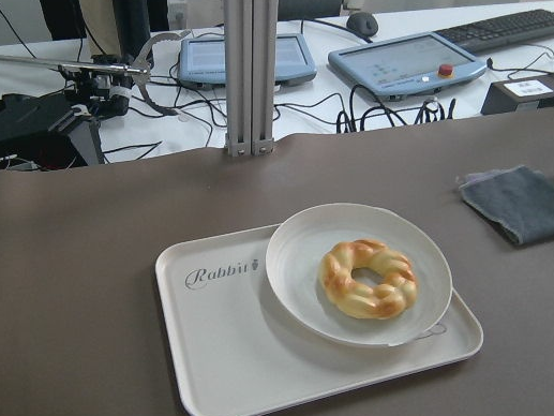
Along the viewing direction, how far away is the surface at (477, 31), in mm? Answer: approximately 1293 mm
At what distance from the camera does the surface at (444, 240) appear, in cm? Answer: approximately 66.7 cm
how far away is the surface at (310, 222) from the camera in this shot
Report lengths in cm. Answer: approximately 63.7 cm
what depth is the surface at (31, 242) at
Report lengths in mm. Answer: approximately 623 mm
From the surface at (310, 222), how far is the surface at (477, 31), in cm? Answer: approximately 93.0 cm
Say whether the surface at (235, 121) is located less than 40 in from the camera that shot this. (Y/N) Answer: Y
